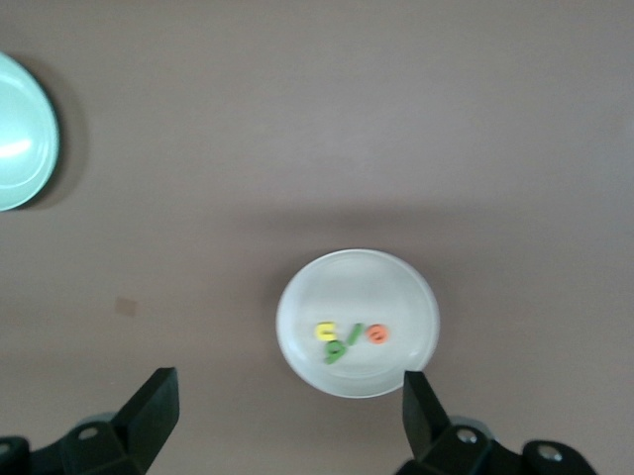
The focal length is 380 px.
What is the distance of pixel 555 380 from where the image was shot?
494mm

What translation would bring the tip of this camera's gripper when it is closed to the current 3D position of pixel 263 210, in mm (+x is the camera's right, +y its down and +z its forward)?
(-61, -96, 325)

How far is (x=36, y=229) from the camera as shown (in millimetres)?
519

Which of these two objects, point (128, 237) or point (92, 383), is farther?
point (92, 383)

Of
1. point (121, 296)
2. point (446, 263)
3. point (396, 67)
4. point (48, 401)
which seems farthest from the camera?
point (48, 401)

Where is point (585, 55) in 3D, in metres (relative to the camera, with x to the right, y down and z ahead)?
(0.300, -0.206, 0.427)

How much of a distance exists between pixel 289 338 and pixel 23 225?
0.396 metres

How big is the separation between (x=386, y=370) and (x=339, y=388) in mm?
67

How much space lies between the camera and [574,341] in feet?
1.588

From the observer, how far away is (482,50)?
43.5cm

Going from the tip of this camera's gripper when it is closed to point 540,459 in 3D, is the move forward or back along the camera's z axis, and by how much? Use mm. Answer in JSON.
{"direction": "back", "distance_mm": 70}

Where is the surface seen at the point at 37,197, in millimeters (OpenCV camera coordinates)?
(-380, -56, 510)

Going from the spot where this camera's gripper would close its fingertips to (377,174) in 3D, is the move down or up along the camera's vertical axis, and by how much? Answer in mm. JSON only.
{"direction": "up", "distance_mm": 139}

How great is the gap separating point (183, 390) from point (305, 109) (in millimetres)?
420

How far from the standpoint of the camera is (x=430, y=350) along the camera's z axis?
1.560 feet

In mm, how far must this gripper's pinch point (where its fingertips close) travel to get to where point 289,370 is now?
381

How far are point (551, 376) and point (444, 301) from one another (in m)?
0.173

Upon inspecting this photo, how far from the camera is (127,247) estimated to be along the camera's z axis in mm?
512

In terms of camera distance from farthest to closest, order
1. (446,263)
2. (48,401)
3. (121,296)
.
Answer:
(48,401), (121,296), (446,263)

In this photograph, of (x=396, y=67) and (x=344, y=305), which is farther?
(x=344, y=305)

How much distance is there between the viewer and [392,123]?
0.457m

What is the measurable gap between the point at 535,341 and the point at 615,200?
0.646 feet

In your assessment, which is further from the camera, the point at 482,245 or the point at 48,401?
the point at 48,401

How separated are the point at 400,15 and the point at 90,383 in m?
0.644

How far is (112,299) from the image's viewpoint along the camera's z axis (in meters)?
0.527

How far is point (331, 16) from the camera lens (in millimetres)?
442

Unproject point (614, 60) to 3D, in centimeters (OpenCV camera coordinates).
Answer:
(33.0, -20.0, 42.6)
